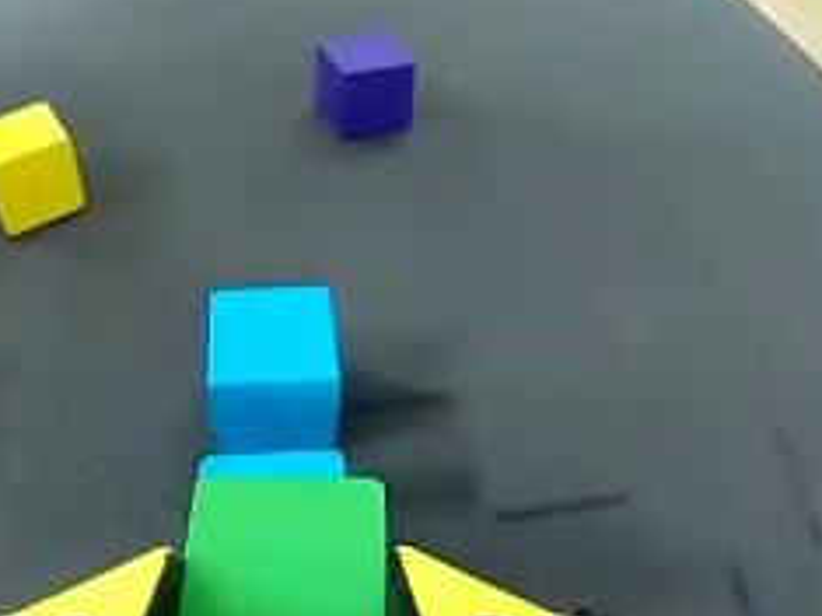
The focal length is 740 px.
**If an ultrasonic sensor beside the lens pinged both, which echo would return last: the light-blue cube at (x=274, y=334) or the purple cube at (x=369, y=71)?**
The purple cube.

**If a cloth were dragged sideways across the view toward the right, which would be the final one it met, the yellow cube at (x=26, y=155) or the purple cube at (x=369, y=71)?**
The purple cube.

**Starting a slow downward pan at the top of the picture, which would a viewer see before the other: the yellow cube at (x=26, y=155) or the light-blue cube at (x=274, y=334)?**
The yellow cube.

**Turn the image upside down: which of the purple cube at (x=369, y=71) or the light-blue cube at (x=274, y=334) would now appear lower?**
The purple cube.

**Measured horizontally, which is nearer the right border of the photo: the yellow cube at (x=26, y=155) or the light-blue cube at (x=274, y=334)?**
The light-blue cube.

